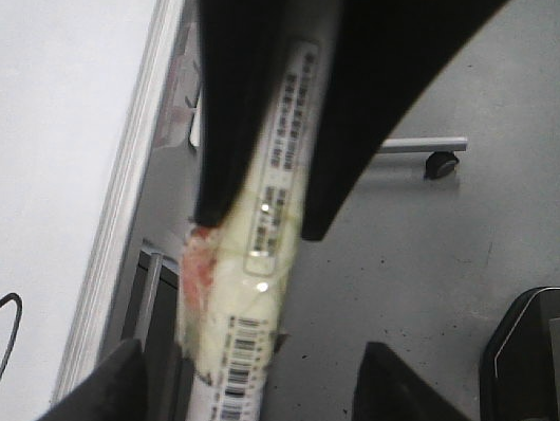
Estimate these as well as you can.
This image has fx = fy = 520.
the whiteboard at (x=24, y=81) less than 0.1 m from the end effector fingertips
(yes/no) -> no
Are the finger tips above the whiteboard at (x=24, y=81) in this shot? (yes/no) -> no
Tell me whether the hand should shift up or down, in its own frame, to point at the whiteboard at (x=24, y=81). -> up
